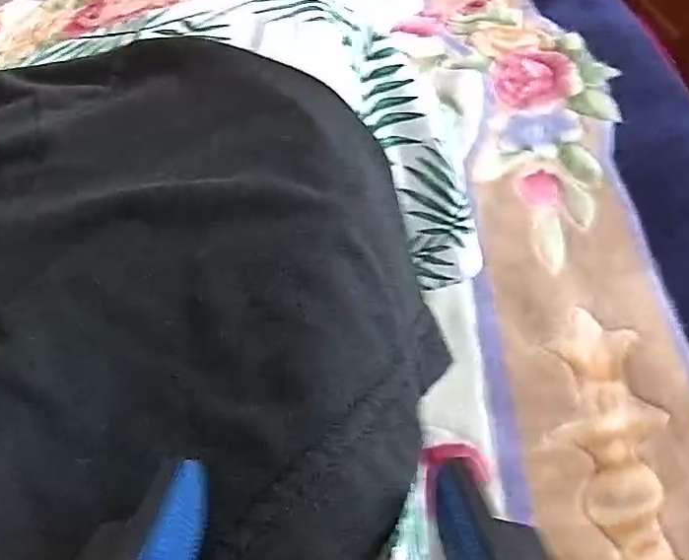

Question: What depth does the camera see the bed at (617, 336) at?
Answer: The bed at (617, 336) sits about 0.446m away.

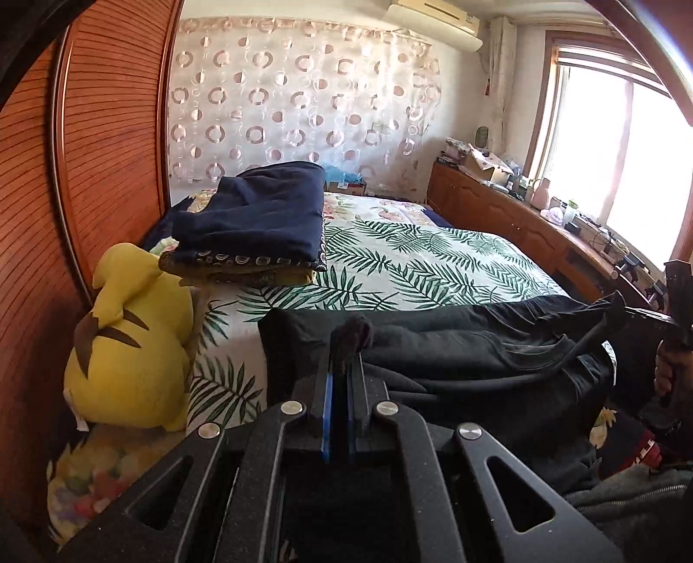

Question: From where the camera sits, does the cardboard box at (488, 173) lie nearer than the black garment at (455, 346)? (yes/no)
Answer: no

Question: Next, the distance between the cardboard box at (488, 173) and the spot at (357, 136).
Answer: About 1.067m, straight-line.

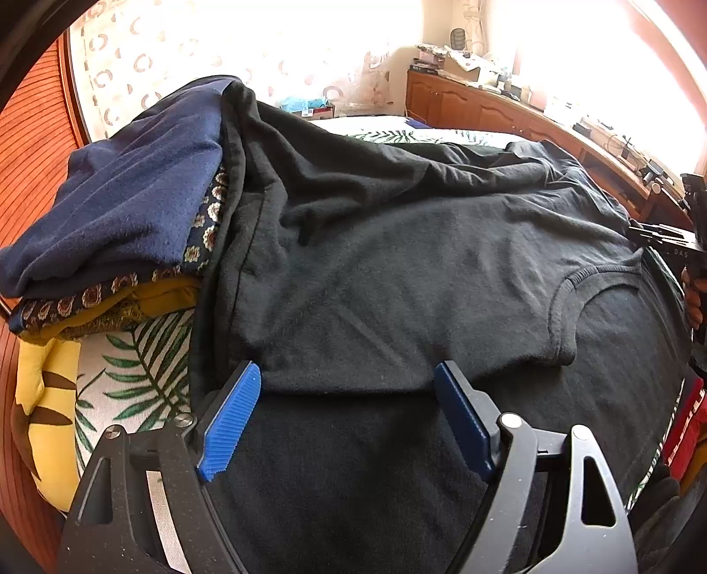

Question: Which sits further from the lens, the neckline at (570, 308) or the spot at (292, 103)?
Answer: My answer is the spot at (292, 103).

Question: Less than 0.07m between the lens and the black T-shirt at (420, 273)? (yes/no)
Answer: no

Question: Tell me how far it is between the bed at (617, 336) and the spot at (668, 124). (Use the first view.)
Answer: The distance is about 0.303m.

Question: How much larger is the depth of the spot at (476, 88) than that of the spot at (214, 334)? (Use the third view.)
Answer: It's 1.051m deeper.

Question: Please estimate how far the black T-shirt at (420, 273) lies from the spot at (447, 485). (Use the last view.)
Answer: My estimate is 0.114m.

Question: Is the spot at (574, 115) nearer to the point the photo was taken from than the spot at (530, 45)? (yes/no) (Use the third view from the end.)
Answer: yes

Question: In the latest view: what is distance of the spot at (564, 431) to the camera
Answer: Depth: 0.098m.

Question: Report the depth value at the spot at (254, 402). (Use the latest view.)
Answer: Maybe 0.103m.

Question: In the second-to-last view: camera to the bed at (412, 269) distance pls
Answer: Roughly 0.416m.

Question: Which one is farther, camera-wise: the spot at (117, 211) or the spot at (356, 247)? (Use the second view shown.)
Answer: It would be the spot at (117, 211).

